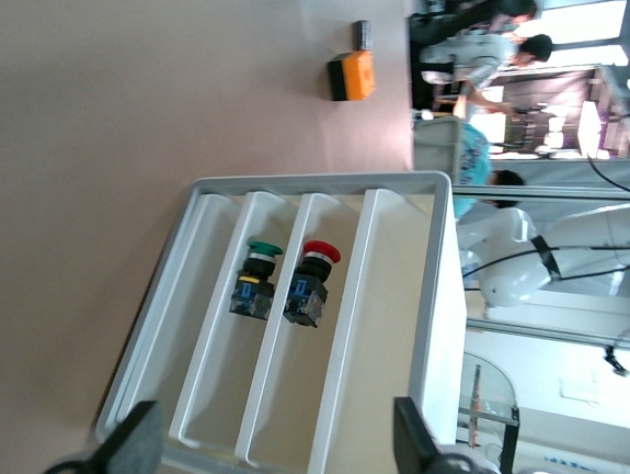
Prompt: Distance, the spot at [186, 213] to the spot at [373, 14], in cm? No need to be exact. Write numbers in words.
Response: eighty-three centimetres

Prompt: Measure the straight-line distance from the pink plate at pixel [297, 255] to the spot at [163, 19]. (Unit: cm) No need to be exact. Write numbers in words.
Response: not in view

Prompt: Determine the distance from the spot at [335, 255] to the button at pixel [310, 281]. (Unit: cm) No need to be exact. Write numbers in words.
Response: four centimetres

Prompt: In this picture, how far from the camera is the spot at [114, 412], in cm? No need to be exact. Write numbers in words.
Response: thirty-nine centimetres

